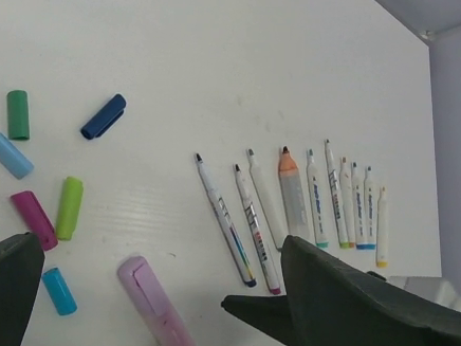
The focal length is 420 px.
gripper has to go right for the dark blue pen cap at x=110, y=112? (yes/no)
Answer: No
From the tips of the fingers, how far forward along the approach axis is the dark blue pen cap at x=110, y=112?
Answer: Roughly 15.5 cm.
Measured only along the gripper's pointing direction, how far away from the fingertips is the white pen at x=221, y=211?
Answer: The white pen at x=221, y=211 is 14.0 cm ahead.
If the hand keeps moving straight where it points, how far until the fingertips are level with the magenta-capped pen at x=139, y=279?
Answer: Approximately 5.8 cm.
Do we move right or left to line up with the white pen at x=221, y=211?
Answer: I'm going with right.
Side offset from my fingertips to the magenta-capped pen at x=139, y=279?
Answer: Roughly 2.0 cm left for the magenta-capped pen at x=139, y=279.
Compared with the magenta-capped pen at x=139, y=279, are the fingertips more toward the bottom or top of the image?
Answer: The fingertips are closer to the top edge than the magenta-capped pen at x=139, y=279.
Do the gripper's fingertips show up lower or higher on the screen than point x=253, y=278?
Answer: In the image, the gripper's fingertips appear higher than point x=253, y=278.
